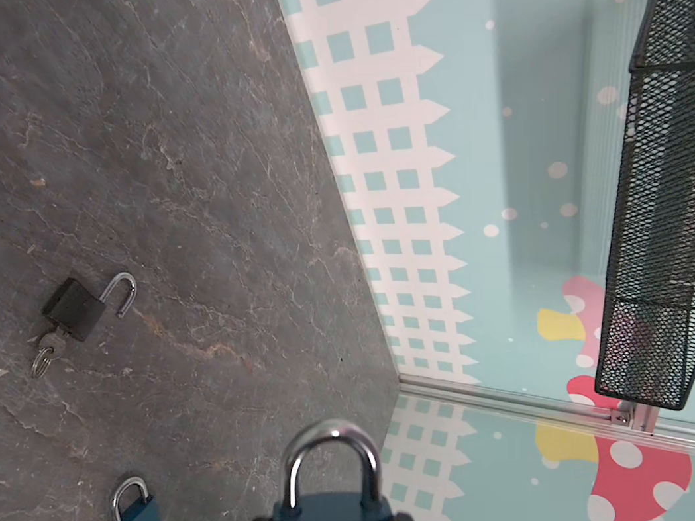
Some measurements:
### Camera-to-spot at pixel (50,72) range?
Close to 11.1 inches.

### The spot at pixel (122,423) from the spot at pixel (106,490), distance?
Close to 1.9 inches.

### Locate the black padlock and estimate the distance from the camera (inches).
(75,310), 11.2 inches

